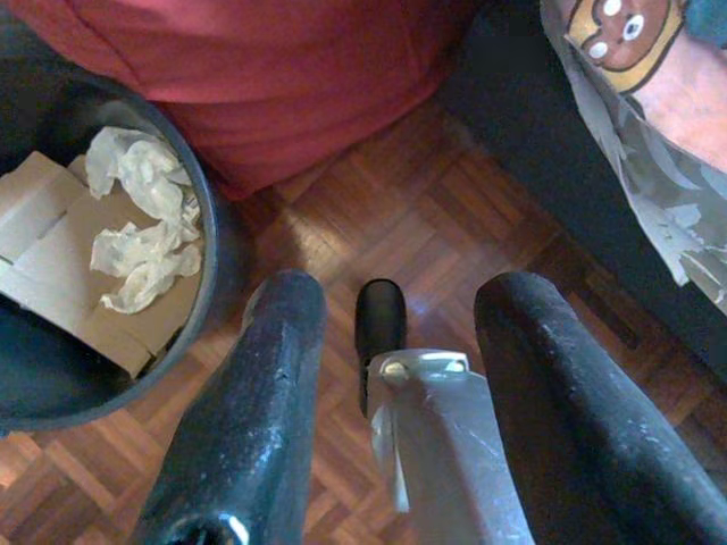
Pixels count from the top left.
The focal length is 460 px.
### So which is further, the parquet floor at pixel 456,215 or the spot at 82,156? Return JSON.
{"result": "parquet floor at pixel 456,215"}

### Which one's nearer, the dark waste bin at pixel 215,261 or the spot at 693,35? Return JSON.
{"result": "spot at 693,35"}

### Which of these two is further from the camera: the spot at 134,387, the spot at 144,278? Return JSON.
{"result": "spot at 144,278"}

